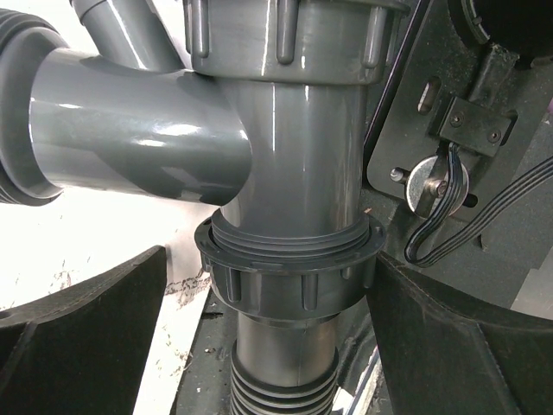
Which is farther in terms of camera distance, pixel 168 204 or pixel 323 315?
pixel 168 204

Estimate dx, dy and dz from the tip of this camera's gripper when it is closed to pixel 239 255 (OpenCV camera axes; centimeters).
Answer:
(-0.5, -0.5, -4.7)

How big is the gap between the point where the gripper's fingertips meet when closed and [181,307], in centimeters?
5.0

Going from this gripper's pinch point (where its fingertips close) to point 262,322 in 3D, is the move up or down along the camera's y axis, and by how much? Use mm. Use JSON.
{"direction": "down", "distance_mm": 19}

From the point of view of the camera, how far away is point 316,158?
0.093 m

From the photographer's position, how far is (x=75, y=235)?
14.6 centimetres

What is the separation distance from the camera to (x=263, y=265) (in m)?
0.097

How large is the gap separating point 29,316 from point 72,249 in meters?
0.080

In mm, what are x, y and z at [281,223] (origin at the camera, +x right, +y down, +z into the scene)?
(1, 3, 100)

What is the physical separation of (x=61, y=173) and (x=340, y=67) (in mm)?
81

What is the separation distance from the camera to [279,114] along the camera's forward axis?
3.46 inches

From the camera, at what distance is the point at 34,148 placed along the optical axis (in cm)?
9.0

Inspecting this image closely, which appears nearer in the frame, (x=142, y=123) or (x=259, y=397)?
(x=142, y=123)

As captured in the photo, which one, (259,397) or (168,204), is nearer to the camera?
(259,397)

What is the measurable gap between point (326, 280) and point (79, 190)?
0.361ft

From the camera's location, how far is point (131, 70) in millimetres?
94

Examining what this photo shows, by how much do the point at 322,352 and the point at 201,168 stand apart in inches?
3.13

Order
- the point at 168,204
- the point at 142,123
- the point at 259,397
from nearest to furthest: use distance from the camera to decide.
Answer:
the point at 142,123, the point at 259,397, the point at 168,204

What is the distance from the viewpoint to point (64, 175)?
9.6cm

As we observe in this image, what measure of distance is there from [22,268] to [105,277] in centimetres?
7.1

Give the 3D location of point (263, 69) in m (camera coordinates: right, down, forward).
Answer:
(-0.004, -0.034, 0.082)

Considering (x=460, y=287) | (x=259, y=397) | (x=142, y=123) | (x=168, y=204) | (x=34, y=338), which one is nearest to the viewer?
(x=34, y=338)

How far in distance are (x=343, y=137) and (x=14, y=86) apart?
86 millimetres

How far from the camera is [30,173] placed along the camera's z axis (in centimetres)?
9.2

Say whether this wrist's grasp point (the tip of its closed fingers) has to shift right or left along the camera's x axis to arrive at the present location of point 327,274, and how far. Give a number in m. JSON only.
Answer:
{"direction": "right", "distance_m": 0.021}

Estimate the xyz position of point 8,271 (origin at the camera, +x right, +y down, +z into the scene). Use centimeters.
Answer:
(-11.9, 2.6, 14.6)

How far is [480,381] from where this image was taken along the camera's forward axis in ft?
0.205
